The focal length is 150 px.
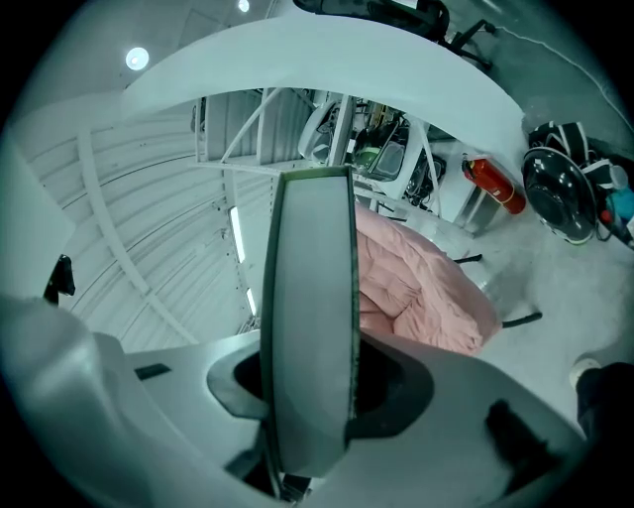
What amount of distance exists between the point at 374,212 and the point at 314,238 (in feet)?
2.103

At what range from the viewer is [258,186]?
351.0 cm

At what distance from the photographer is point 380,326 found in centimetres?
74.1

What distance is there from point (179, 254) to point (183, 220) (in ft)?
1.639

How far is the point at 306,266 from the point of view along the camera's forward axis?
3.15 inches

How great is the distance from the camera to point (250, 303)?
3.962m

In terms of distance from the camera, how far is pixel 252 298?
13.209 ft

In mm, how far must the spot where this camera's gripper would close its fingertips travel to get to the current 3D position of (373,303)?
862

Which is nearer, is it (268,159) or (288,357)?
(288,357)

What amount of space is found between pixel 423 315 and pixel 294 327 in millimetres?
756

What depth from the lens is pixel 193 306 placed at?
2.172 meters

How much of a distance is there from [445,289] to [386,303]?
20.13 inches

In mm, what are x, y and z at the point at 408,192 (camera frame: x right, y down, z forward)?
(811, -557, 1186)

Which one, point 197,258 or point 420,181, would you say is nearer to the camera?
point 420,181

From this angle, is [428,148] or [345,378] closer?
[345,378]

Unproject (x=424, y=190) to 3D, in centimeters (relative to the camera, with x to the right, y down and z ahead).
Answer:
(88.7, -54.2, 105.3)

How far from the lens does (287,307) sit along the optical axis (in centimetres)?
7.5

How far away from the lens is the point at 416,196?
1162 millimetres

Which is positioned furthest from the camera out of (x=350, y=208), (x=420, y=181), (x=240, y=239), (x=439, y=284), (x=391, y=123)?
(x=240, y=239)

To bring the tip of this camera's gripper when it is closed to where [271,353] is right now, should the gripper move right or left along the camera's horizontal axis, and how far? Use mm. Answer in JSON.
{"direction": "left", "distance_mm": 18}

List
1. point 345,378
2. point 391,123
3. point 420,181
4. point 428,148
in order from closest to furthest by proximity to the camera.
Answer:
1. point 345,378
2. point 428,148
3. point 391,123
4. point 420,181

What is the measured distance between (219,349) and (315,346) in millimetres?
50

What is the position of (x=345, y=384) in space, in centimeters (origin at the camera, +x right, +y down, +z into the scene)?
(1.3, 6.6, 6.1)

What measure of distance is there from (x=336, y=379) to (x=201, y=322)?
361.4cm

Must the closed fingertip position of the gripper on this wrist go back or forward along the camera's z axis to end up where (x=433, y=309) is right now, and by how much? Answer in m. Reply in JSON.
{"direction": "forward", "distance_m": 0.420}

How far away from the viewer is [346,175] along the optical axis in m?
0.094

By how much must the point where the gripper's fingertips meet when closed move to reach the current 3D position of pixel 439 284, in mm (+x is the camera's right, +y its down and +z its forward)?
(345, 31, 244)
